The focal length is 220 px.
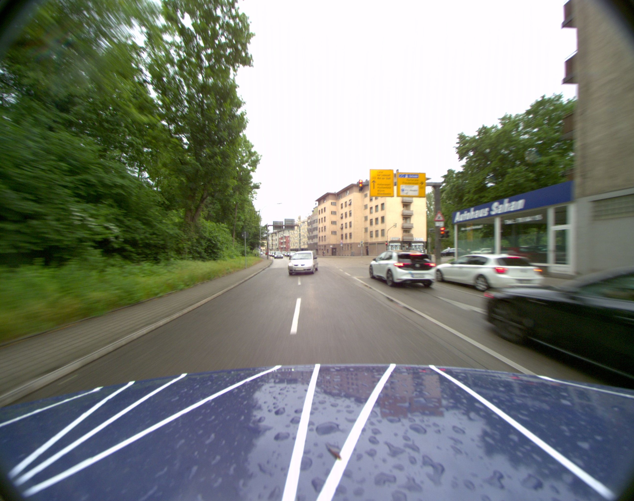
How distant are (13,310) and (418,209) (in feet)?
182

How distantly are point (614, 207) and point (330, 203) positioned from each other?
56.9 meters

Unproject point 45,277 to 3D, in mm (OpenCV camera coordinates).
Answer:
(-8109, 719, 6630)

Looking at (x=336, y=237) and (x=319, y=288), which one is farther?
(x=336, y=237)

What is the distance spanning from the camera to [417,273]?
8.58 metres

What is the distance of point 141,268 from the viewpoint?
12315 mm

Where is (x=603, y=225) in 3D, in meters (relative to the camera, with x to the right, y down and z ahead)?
(11.47, -1.09, 8.94)

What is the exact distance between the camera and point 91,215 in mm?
8273

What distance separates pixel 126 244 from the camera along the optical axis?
1211 cm

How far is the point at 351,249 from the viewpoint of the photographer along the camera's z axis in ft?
189

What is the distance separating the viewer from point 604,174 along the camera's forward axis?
889 centimetres

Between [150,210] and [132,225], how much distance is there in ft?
7.62

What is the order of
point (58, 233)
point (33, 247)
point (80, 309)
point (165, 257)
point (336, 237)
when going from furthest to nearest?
point (336, 237) → point (165, 257) → point (58, 233) → point (33, 247) → point (80, 309)

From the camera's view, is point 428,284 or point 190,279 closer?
point 428,284

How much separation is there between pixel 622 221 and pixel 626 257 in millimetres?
1362

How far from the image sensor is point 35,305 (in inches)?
182

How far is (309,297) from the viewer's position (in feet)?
25.8

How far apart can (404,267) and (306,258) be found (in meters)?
9.42

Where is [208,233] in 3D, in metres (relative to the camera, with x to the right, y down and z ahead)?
(-9.76, -1.77, 19.70)

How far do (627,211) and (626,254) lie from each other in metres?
1.56

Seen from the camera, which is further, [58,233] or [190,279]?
[190,279]

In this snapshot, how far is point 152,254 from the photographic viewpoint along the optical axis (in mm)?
13051

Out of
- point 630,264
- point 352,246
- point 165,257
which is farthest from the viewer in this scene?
point 352,246
